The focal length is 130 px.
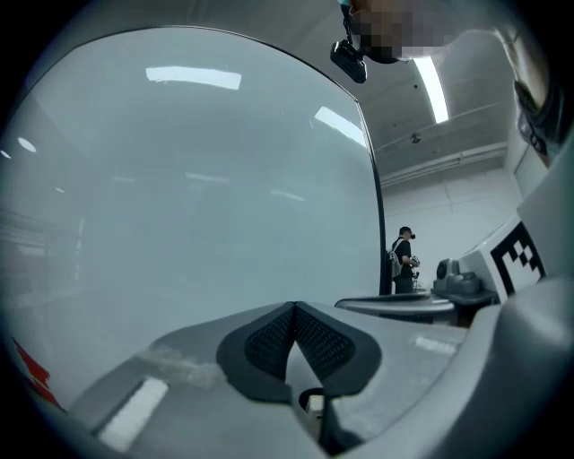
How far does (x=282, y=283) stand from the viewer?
142 millimetres

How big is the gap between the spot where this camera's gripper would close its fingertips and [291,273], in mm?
39

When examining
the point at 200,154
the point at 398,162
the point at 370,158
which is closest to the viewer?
the point at 200,154

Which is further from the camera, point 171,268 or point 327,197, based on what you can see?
point 327,197

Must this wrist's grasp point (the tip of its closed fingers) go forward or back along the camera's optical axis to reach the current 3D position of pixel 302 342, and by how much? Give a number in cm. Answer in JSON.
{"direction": "back", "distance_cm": 2.1}

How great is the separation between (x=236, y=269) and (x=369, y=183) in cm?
29.7

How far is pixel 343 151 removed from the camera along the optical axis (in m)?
0.229

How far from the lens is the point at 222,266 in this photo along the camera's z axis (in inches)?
4.54

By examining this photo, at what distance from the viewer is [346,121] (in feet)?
0.854

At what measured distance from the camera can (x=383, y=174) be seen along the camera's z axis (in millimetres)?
2611

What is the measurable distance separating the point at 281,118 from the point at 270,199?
136mm

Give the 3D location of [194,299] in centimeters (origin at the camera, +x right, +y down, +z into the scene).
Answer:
(-8.3, 6.1, 9.8)

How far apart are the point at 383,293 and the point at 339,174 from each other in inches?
10.14

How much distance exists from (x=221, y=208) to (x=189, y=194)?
0.108ft

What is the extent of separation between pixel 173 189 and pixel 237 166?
2.66 inches

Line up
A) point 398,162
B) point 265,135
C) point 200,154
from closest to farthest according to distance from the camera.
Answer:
point 200,154 < point 265,135 < point 398,162

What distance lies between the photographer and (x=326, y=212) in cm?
18.6

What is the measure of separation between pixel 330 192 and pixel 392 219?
3.283 meters

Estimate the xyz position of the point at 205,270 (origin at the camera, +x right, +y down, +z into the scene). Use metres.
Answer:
(-0.073, 0.035, 0.108)

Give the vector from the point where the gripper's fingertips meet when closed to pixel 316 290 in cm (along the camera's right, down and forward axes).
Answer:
(2.8, 2.2, 5.3)

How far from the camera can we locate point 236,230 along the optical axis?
0.125m

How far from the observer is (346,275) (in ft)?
0.631

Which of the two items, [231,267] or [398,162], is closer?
[231,267]

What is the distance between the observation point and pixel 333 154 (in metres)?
0.212

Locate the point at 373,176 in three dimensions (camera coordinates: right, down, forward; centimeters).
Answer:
(19.9, -12.9, 27.2)

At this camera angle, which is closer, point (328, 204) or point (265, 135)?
point (265, 135)

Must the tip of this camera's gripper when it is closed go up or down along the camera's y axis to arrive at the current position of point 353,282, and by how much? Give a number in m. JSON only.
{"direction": "down", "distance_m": 0.030}
